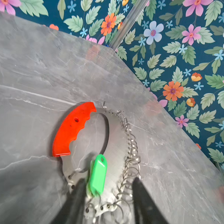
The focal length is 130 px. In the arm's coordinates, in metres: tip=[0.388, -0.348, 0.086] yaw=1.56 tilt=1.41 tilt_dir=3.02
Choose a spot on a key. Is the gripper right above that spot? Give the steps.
Key: pixel (98, 176)
Going straight down, the gripper lands at: (73, 213)
Gap right in the picture ≈ 0.018 m
Gap up in the picture ≈ 0.033 m
Picture right, in the arm's axes = (cos(yaw), sin(yaw)) = (cos(1.56), sin(1.56)) = (0.011, 1.000)
Picture up, in the arm's axes = (-sin(yaw), cos(yaw)) = (-1.000, 0.011)
Move = gap right × picture right + gap up × picture up = 0.018 × (0.011, 1.000) + 0.033 × (-1.000, 0.011) = (-0.033, 0.018) m
Target = tip + move = (0.388, -0.348) + (-0.033, 0.018) = (0.355, -0.330) m
Distance to move = √((-0.033)² + 0.018²) = 0.038 m
Lined up (within 0.02 m)? 0.038 ≥ 0.02, so no
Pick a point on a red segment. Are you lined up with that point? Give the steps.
Red segment: pixel (74, 129)
Going straight down, the gripper lands at: (73, 213)
Gap right in the picture ≈ -0.025 m
Gap up in the picture ≈ 0.085 m
Picture right, in the arm's axes = (cos(yaw), sin(yaw)) = (cos(1.56), sin(1.56)) = (0.011, 1.000)
Picture up, in the arm's axes = (-sin(yaw), cos(yaw)) = (-1.000, 0.011)
Move = gap right × picture right + gap up × picture up = -0.025 × (0.011, 1.000) + 0.085 × (-1.000, 0.011) = (-0.085, -0.024) m
Target = tip + move = (0.388, -0.348) + (-0.085, -0.024) = (0.303, -0.372) m
Distance to move = √((-0.085)² + (-0.024)²) = 0.088 m
Lined up (within 0.02 m)? 0.088 ≥ 0.02, so no
